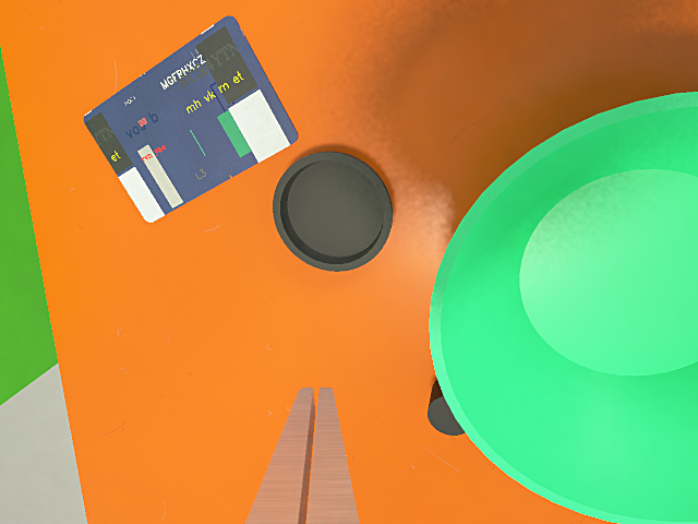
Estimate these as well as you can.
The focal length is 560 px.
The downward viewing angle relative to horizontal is 65 deg.
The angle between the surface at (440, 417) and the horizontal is 0 deg.
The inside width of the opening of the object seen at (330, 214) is 0.04 metres.
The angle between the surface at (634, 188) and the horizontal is 0 deg.
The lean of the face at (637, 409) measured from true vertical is 32 deg.
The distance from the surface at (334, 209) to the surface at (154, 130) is 0.09 metres.
